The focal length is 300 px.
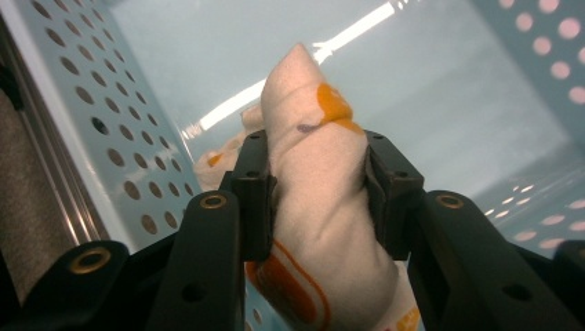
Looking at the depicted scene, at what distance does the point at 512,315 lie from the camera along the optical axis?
0.149ft

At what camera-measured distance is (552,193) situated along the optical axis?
16.3 centimetres

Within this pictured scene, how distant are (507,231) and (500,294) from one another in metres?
0.14

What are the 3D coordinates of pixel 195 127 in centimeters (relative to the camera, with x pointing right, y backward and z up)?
(-6.1, -19.1, 2.4)

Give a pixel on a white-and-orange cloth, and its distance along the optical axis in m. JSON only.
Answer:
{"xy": [318, 207], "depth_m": 0.082}

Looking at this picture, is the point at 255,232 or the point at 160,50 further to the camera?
the point at 160,50

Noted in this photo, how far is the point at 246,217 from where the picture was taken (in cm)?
7.9

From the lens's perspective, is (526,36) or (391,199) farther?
(526,36)

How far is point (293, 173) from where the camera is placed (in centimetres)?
8.8

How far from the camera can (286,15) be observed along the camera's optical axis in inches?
7.54

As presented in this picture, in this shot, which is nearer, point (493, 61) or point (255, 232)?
point (255, 232)

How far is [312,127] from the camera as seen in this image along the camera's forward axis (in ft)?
0.31

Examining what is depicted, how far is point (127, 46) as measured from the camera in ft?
0.64

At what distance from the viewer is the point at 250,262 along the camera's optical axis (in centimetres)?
8.7

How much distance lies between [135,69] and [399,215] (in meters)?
0.18

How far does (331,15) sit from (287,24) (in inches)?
1.12

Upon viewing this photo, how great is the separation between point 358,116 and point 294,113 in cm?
9.5

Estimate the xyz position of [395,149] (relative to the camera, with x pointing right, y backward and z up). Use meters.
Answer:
(0.033, -0.093, 0.005)
